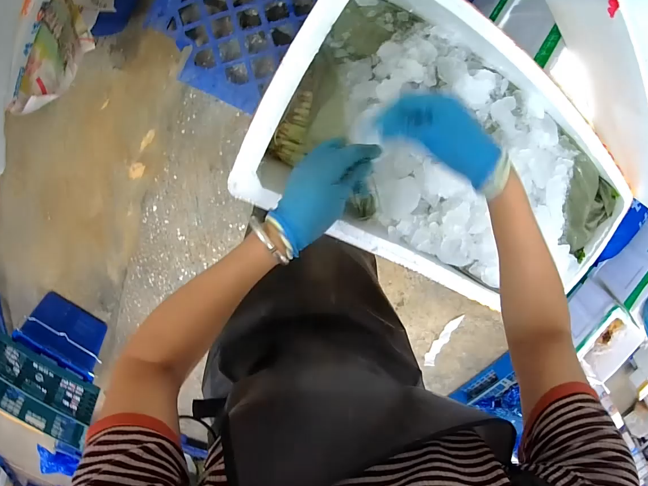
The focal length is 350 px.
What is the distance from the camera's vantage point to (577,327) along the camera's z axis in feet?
3.716

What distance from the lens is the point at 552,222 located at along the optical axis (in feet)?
1.736

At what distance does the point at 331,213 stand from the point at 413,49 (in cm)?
29.8

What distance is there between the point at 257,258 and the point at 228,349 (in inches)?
7.92

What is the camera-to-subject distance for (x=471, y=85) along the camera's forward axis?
448mm

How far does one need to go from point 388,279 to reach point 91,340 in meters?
1.504

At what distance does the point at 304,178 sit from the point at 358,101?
6.80 inches

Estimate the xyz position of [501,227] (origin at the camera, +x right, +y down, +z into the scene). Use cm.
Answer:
(18.7, -2.0, 33.7)

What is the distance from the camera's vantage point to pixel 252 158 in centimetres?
43.7

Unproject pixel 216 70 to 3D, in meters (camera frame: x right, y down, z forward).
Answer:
(-0.320, -0.528, 0.930)

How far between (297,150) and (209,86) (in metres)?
0.598

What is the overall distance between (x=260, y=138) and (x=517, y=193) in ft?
1.003

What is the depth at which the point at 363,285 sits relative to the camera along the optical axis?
0.688 metres

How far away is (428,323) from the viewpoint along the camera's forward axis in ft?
5.616

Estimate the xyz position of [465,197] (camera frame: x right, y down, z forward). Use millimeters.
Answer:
(212, -72, 494)

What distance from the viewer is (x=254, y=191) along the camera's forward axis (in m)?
0.463

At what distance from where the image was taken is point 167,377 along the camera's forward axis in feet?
1.000

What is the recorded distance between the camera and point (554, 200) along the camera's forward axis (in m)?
0.520
